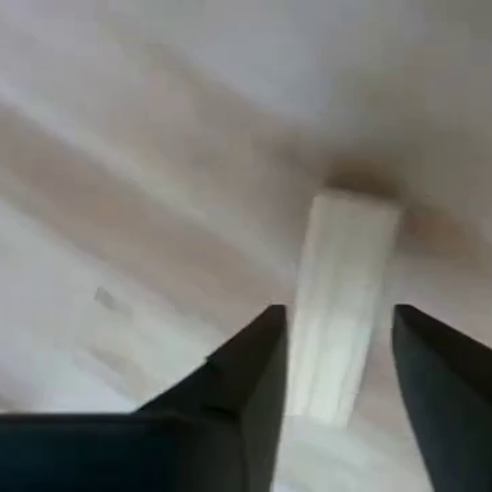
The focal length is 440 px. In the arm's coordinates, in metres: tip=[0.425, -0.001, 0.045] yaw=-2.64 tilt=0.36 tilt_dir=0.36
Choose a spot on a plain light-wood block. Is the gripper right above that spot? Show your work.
Plain light-wood block: pixel (345, 275)
Going straight down, the gripper lands at: (359, 294)
Gap right in the image ≈ -0.005 m
Gap up in the image ≈ 0.006 m
Image right, in the arm's axes = (cos(yaw), sin(yaw)) = (cos(-2.64), sin(-2.64)) = (-0.877, -0.481)
Image up, in the arm's axes = (-sin(yaw), cos(yaw)) = (0.481, -0.877)
Move = gap right · image right + gap up · image up = -0.005 · (-0.877, -0.481) + 0.006 · (0.481, -0.877) = (0.007, -0.003) m
New position = tip + move = (0.425, -0.001) + (0.007, -0.003) = (0.432, -0.004) m
Length of the move = √(0.007² + (-0.003)²) = 0.008 m
Lined up (within 0.02 m)? 0.008 < 0.02, so yes
